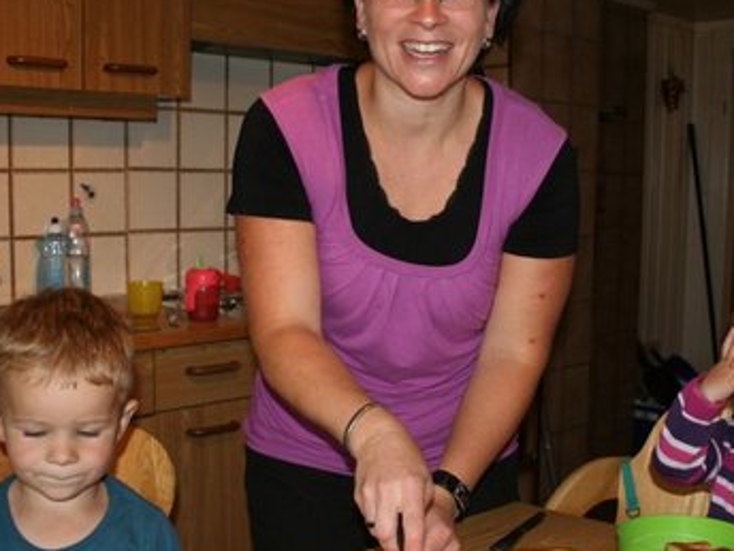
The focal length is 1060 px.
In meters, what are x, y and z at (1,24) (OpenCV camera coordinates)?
(-0.86, -0.59, 2.55)

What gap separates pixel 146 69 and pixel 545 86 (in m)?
1.82

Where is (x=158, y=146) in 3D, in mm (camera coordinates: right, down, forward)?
(-628, -390, 3255)

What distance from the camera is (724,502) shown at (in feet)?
4.93

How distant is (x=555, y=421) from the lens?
4.35m

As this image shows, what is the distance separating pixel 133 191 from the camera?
321cm

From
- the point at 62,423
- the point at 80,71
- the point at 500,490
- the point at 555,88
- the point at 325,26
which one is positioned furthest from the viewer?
the point at 555,88

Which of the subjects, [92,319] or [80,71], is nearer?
[92,319]

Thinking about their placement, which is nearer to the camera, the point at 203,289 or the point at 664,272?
the point at 203,289

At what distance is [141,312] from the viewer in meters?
2.90

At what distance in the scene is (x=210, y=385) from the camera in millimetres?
2749

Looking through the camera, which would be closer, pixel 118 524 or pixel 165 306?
pixel 118 524

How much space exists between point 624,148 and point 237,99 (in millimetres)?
2492

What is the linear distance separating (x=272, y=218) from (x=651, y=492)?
0.74 metres

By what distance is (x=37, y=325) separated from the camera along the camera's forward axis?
1284 mm

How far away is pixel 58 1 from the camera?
266cm

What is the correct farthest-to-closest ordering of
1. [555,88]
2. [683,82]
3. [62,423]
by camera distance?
[683,82]
[555,88]
[62,423]

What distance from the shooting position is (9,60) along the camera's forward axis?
257cm

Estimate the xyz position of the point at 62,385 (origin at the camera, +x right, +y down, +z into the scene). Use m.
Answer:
(-0.35, 0.13, 1.25)

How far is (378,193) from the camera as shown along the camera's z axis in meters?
1.39

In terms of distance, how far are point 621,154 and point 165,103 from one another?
9.03 ft

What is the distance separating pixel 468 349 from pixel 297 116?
39 centimetres

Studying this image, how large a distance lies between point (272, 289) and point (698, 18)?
199 inches
